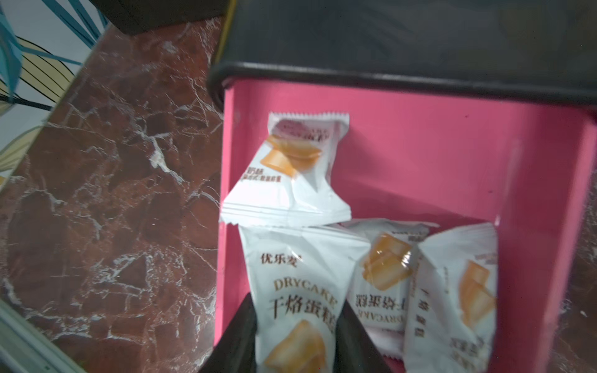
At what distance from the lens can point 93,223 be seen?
294 millimetres

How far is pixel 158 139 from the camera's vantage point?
12.24 inches

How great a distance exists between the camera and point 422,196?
0.13 m

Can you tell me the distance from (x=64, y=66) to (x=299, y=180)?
0.58 m

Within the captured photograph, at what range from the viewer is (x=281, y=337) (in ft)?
0.24

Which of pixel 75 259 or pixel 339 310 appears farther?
pixel 75 259

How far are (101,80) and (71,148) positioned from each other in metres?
0.12

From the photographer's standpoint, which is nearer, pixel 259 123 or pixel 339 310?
pixel 339 310

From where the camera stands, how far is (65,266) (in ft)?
0.94

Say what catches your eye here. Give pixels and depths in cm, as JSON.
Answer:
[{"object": "pink drawer", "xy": [420, 154], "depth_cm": 13.0}, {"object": "white cookie", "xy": [291, 268], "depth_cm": 8.0}]

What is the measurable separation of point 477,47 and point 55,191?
0.49 m

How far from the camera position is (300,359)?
0.238 feet

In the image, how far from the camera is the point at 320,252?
0.265ft

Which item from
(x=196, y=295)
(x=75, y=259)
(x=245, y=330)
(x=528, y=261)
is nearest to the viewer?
(x=245, y=330)

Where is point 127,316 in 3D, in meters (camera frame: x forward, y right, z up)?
(0.260, -0.206, -0.154)

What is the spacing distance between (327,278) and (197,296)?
9.39 inches

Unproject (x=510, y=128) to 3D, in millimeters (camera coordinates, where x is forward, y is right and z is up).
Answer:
(117, 122, 29)

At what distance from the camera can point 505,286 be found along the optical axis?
11.8cm
